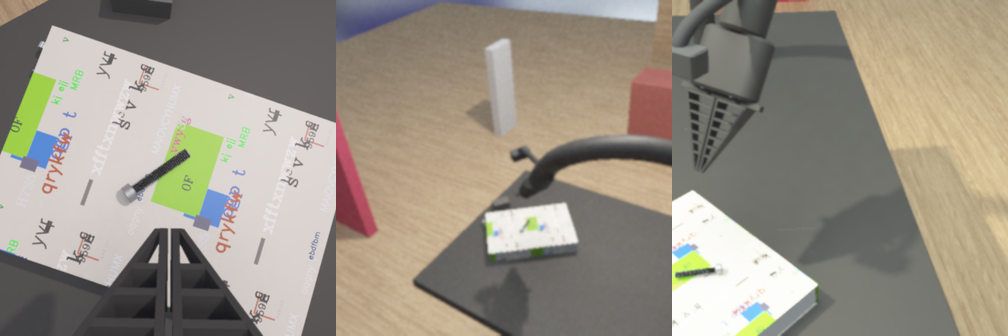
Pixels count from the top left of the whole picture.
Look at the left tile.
How long would a straight line from the surface at (214, 108) to the book @ (219, 194) be in centimetres? Answer in a sentence.
Answer:
In the real scene, the surface at (214, 108) and the book @ (219, 194) are separated by 6.3 cm, point to point.
Find the depth of the bolt @ (154, 175). Use centimetres. Answer in a sentence.
Answer:
The bolt @ (154, 175) sits 23.8 cm from the camera.
Determine whether the book @ (219, 194) is located at a distance greater than 10 cm from the camera. Return a boolean.
Answer:
True
What's the camera depth reading for the surface at (214, 108) in centimetres? Answer in a sentence.
Answer:
The surface at (214, 108) is at a depth of 25.5 cm.
Give me the range from the camera to the surface at (122, 98). Use centimetres. Answer in a sentence.
Answer:
The picture puts the surface at (122, 98) at a depth of 25.2 cm.
the depth at the surface at (89, 92) in centimetres? Answer in a sentence.
Answer:
The surface at (89, 92) has a depth from the camera of 25.1 cm.
